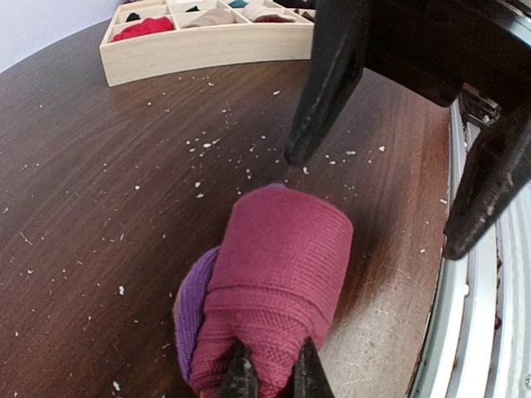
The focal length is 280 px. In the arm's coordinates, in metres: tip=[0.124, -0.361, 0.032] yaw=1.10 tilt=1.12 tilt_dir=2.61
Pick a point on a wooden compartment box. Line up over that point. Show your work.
Wooden compartment box: pixel (244, 41)
Spot straight below the gripper: (275, 349)
Offset right in the picture ≈ -0.038 m
Offset up in the picture ≈ 0.305 m
Picture right, in the arm's axes = (cos(yaw), sin(yaw)) = (cos(1.10), sin(1.10)) = (0.454, 0.891)
Picture up, in the arm's axes = (-sin(yaw), cos(yaw)) = (-0.891, 0.454)
Move = offset right × picture right + offset up × picture up = -0.038 × (0.454, 0.891) + 0.305 × (-0.891, 0.454) = (-0.289, 0.105) m
Target = tip + move = (0.124, -0.361) + (-0.289, 0.105) = (-0.165, -0.256) m
Length of the move = √((-0.289)² + 0.105²) = 0.307 m
Lined up before the move (within 0.02 m)? 0.307 ≥ 0.02, so no
